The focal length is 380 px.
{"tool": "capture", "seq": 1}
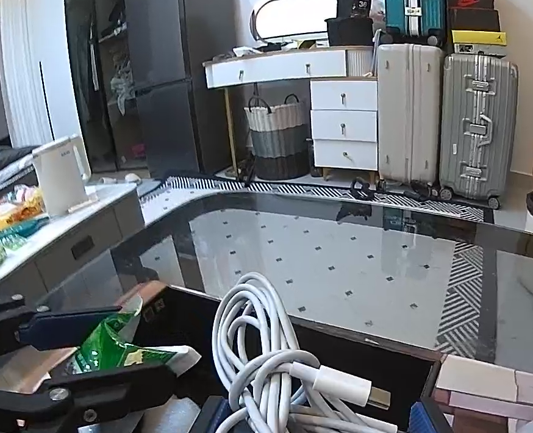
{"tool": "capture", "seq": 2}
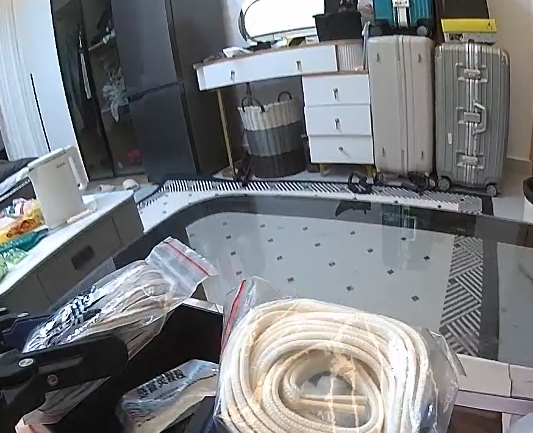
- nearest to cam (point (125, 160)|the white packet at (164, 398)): The white packet at (164, 398)
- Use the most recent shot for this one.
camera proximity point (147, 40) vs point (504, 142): Point (504, 142)
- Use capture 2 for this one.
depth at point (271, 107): 202 centimetres
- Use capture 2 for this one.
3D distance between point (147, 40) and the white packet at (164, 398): 239 centimetres
